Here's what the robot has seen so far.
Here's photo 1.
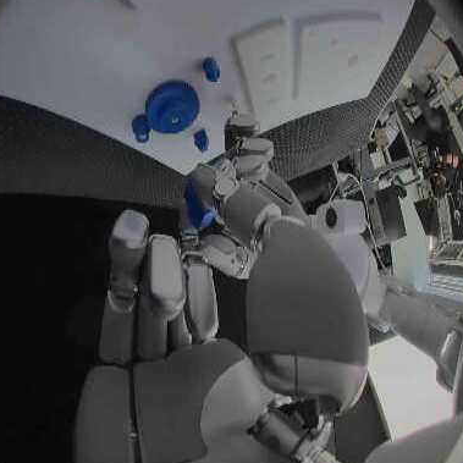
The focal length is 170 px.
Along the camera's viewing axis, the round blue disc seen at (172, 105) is 140 millimeters out.
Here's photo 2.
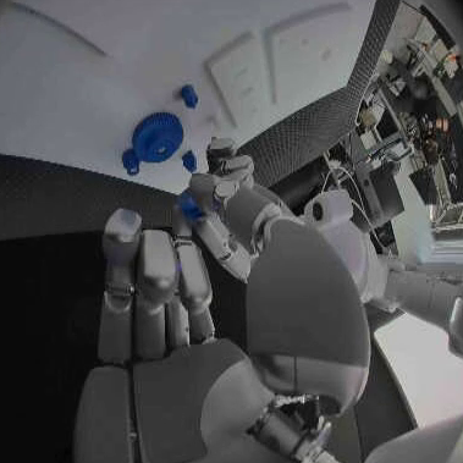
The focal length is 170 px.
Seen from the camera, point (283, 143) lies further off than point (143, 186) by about 107 millimeters.
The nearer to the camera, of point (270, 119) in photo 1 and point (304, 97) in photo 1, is point (304, 97) in photo 1.
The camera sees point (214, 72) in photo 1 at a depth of 125 millimeters.
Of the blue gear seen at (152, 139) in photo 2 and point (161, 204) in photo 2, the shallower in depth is the blue gear seen at (152, 139) in photo 2.
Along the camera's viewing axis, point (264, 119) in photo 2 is 241 millimeters out.
